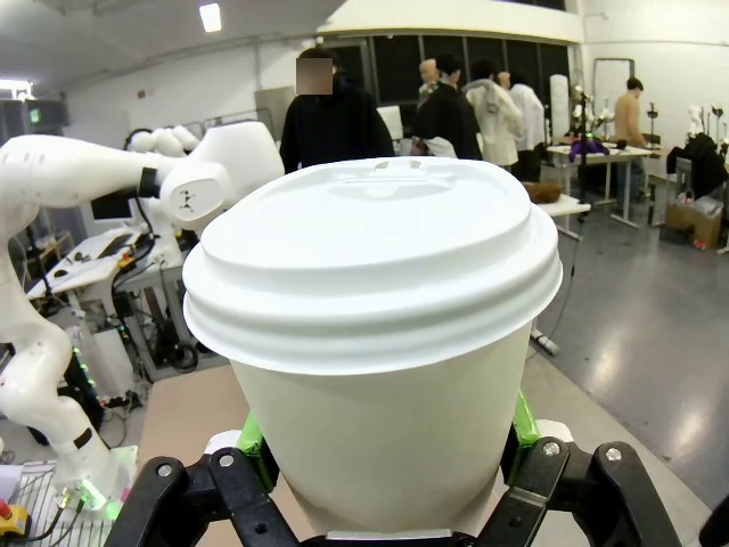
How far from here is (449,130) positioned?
2.811 m

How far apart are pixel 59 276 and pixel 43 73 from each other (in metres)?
3.645

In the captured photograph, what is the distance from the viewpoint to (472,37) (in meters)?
5.874

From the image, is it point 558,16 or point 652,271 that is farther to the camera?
point 558,16

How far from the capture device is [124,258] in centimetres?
215.5

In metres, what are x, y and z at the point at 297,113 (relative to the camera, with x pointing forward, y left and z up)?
(2.080, 0.359, 0.907)

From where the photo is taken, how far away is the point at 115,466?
0.777m

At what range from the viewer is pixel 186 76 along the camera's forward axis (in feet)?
17.131

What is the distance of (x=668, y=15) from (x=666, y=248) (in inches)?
145.33

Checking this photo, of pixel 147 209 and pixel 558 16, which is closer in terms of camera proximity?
pixel 147 209

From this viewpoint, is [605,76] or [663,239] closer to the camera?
[663,239]

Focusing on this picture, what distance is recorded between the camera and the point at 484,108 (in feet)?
10.028

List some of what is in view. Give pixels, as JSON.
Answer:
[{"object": "white plastic lid", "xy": [371, 244]}]

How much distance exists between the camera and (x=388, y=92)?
610.9 centimetres

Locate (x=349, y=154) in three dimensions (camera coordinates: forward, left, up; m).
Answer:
(2.097, 0.082, 0.669)

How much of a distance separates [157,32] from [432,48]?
4153mm

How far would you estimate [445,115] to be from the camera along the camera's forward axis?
2771 mm

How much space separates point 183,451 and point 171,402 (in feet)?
0.566
